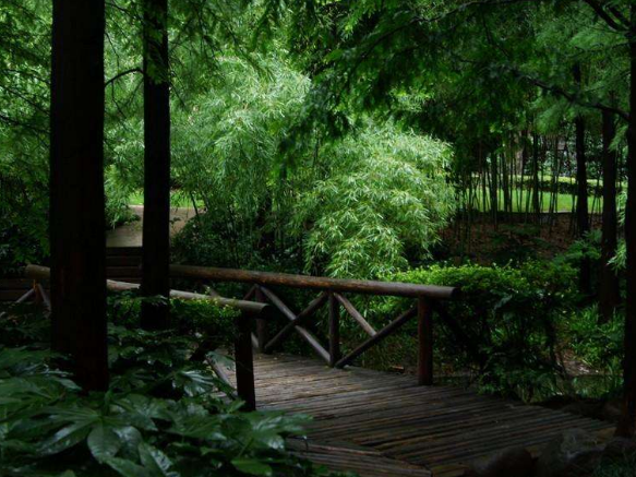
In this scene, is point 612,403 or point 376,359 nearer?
point 612,403

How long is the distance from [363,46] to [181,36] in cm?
115

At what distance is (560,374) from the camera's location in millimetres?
6491

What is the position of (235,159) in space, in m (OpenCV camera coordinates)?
(-0.97, -0.91, 9.77)

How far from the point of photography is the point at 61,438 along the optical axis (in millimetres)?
1700

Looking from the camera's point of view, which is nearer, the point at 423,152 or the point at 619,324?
the point at 619,324

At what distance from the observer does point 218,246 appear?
10679mm

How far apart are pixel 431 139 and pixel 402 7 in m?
6.27

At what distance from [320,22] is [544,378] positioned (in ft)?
9.96

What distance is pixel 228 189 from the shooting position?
10.1 m

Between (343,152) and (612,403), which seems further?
(343,152)

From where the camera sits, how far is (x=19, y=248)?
5.22m

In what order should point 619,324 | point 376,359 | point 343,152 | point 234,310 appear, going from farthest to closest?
point 343,152 → point 376,359 → point 619,324 → point 234,310

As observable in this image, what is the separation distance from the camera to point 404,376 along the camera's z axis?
23.0 ft

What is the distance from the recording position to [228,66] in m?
7.67

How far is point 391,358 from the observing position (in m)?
8.81

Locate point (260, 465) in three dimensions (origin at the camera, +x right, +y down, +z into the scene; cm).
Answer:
(-11, 43, 158)

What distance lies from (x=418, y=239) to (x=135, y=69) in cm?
709

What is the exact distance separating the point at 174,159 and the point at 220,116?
0.78 metres

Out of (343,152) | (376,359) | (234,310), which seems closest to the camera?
(234,310)

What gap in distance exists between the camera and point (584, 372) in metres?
10.2

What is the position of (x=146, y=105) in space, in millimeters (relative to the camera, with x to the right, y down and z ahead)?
(-969, -752, 4735)

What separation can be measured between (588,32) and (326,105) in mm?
3310
